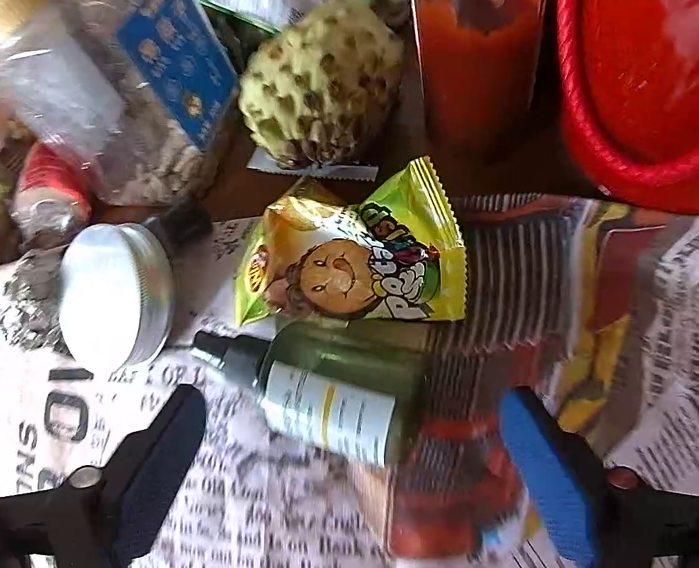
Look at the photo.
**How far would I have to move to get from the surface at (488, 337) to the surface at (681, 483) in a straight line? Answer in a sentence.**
The segment joining the surface at (488, 337) and the surface at (681, 483) has a length of 0.106 m.

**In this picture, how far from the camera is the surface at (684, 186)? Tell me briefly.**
The depth of the surface at (684, 186) is 0.093 m.

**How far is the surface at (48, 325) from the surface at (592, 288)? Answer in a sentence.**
The distance separating the surface at (48, 325) and the surface at (592, 288) is roughly 0.247 m.

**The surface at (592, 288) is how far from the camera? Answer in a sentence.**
The photo places the surface at (592, 288) at a depth of 0.144 m.

